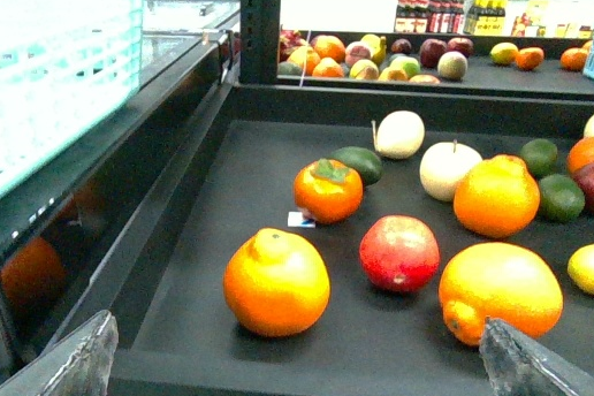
Q: How far back from the lens is the large orange at pixel (278, 281)?
A: Roughly 0.383 metres from the viewpoint.
Q: gripper aperture needed for the large orange at pixel (278, 281)?
A: Somewhere near 0.094 metres.
